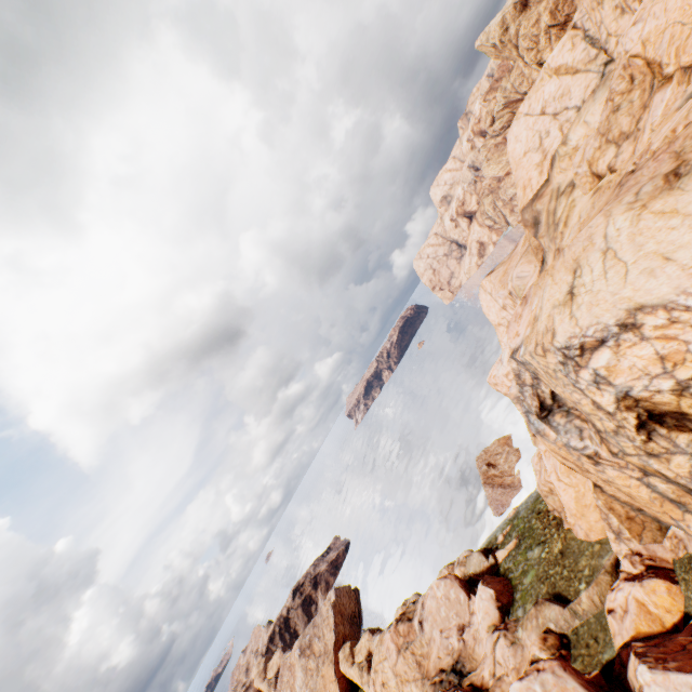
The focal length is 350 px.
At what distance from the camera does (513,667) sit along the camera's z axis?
1096 inches

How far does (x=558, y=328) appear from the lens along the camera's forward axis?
15.0 metres

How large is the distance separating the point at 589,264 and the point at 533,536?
35854 millimetres

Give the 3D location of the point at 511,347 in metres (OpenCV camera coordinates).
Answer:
(9.53, 0.09, 19.88)

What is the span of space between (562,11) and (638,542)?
105 metres

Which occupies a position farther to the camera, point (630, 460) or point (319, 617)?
point (319, 617)

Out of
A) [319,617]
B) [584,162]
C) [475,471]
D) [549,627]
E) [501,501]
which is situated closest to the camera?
[584,162]

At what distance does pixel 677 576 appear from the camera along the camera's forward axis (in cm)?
2008

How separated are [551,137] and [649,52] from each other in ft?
54.7

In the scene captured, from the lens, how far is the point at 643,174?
561 inches

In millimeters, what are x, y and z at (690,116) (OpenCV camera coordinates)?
(14222, -9489, 14289)

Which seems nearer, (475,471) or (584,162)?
(584,162)

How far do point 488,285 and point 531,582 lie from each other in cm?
3497

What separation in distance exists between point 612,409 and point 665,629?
1496 cm

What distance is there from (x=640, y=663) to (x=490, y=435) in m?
53.1

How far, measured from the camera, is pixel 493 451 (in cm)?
5947

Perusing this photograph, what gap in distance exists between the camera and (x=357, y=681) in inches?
2164

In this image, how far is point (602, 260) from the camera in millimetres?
13508

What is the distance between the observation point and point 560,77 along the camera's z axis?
30.8 metres

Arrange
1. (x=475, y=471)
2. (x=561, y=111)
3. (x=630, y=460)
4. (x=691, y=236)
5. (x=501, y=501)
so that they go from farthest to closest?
(x=475, y=471) → (x=501, y=501) → (x=561, y=111) → (x=630, y=460) → (x=691, y=236)

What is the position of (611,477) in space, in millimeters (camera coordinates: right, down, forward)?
(13018, 6443, 16969)

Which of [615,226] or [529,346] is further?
[529,346]

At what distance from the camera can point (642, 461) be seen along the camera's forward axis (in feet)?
46.5
